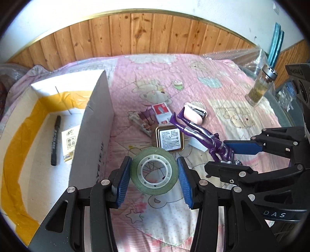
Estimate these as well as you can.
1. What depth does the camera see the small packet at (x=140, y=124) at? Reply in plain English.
277 millimetres.
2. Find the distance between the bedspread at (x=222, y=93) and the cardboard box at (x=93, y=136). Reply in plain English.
442 millimetres or so.
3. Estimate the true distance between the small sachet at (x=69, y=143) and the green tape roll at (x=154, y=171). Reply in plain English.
It's about 184 millimetres.
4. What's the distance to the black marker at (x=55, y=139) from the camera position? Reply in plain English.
That's 217 millimetres.
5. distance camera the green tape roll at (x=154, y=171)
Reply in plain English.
216 millimetres, roughly.
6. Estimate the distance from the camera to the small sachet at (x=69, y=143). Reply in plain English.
Roughly 202 millimetres from the viewpoint.
